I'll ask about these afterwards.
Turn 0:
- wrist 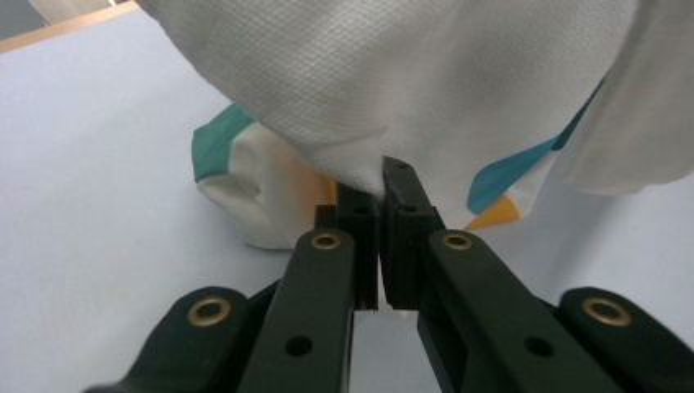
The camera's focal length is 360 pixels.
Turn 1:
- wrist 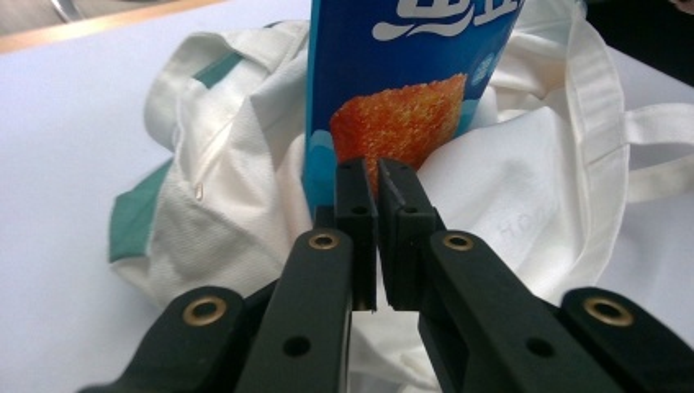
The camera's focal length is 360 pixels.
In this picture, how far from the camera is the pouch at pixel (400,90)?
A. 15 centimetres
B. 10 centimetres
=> A. 15 centimetres
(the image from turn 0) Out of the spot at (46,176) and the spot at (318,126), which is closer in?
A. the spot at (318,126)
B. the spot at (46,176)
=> A. the spot at (318,126)
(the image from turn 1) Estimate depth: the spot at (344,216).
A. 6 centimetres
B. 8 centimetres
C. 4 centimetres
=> B. 8 centimetres
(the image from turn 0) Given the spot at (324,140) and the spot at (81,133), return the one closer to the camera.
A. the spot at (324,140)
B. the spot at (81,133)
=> A. the spot at (324,140)
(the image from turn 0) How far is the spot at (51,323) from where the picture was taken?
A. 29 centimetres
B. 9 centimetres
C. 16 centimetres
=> C. 16 centimetres
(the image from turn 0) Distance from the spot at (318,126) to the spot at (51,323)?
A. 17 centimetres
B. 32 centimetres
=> A. 17 centimetres
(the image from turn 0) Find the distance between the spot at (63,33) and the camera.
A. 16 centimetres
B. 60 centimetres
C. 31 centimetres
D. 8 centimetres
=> C. 31 centimetres
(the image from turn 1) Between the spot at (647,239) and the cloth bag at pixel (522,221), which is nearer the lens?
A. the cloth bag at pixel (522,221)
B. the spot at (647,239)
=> A. the cloth bag at pixel (522,221)
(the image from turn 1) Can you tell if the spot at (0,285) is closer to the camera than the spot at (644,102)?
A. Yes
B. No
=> A. Yes
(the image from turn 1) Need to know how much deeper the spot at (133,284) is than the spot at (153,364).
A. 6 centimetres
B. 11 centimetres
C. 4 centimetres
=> B. 11 centimetres
